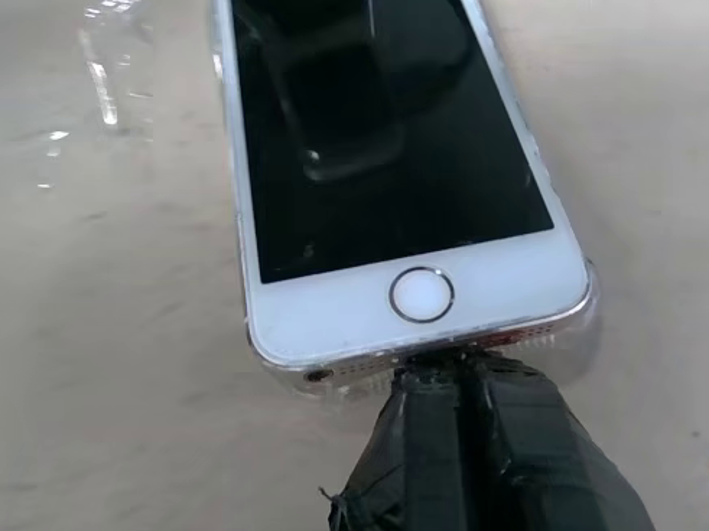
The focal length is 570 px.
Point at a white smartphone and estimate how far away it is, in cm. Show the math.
Position in the image: (405, 228)
Edge pixels: (235, 187), (537, 151)
Apparent size = sqrt((537 - 235)^2 + (187 - 151)^2) = 304 px
Actual size: about 5.9 cm
Depth = focal length * actual size / apparent size = 570 * 5.9 / 304 = 11.1 cm
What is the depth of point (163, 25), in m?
0.142
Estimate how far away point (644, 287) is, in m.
0.112
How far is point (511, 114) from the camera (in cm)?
11.5
